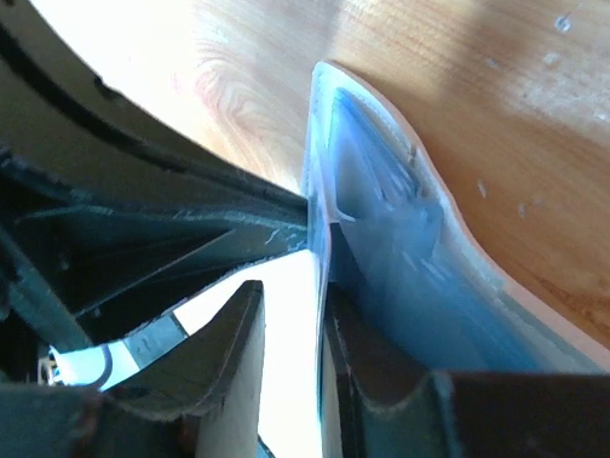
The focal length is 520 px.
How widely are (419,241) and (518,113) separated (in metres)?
0.040

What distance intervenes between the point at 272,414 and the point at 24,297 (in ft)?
0.576

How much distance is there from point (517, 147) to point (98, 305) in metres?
0.120

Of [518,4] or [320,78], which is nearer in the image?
[518,4]

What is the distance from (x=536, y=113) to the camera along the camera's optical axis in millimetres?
111

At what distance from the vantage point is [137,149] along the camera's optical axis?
0.407 ft

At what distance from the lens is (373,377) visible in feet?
0.256

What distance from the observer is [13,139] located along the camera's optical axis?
8.6cm

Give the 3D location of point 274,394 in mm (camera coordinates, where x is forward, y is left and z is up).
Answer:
(257, 15, -82)

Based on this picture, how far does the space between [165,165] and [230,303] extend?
39mm

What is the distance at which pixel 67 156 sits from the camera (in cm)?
10.0

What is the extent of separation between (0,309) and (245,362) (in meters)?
0.052

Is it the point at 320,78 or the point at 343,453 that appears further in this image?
the point at 320,78

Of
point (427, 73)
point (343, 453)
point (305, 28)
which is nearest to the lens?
point (343, 453)

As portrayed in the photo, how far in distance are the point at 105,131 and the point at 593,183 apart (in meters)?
0.105

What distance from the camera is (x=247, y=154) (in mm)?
206

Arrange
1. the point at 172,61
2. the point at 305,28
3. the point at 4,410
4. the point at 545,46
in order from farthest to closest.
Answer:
1. the point at 172,61
2. the point at 305,28
3. the point at 545,46
4. the point at 4,410

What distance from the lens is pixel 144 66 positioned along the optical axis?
0.254m

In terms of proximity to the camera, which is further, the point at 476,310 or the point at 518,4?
the point at 476,310

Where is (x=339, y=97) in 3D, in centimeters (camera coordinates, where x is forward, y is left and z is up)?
(14.9, -1.0, 3.8)

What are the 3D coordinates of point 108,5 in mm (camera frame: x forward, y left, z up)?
(265, 102, 116)

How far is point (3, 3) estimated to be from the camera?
0.316 feet

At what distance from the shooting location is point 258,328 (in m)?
0.119
